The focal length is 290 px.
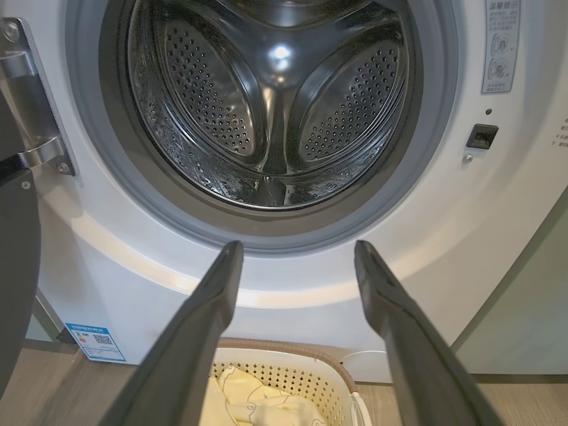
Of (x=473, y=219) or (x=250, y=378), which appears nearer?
(x=473, y=219)

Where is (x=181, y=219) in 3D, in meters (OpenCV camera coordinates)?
(-0.113, 0.008, 0.327)

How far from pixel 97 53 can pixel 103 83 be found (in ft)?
0.083

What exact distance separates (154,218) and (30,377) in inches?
18.72

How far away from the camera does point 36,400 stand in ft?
1.638

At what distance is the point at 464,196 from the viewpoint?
27.8 cm

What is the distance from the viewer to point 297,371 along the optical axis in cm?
44.2

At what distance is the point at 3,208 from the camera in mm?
238

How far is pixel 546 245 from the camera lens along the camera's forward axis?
0.967 feet

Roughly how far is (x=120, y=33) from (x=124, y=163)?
114mm

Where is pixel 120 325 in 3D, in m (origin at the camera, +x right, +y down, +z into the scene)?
(-0.242, 0.166, 0.439)

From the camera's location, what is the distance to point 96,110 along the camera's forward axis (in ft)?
0.841

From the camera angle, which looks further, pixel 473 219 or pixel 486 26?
pixel 473 219

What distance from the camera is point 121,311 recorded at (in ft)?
1.361

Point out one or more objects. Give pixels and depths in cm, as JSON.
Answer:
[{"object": "blue sticker", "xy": [96, 342], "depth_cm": 48.0}]

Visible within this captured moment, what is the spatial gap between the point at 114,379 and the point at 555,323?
2.356 feet

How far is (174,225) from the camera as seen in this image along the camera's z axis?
0.335 metres

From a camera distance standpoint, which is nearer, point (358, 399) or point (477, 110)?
point (477, 110)
